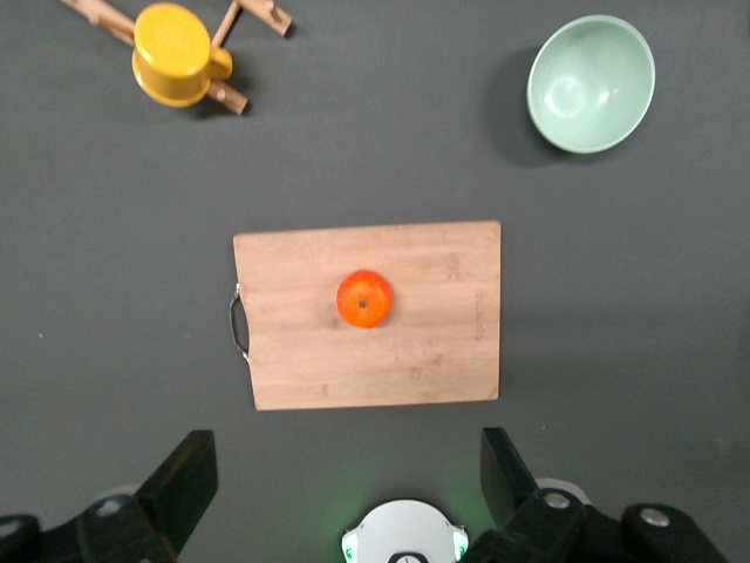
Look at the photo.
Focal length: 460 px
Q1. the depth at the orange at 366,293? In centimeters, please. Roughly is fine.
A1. 52 centimeters

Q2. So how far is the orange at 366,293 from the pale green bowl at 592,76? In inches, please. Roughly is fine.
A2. 14 inches

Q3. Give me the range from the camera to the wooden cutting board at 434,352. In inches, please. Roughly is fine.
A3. 23 inches

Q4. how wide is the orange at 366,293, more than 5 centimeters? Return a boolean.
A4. true

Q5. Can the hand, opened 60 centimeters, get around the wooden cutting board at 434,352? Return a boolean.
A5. true

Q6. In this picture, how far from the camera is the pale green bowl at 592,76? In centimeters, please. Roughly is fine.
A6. 51 centimeters

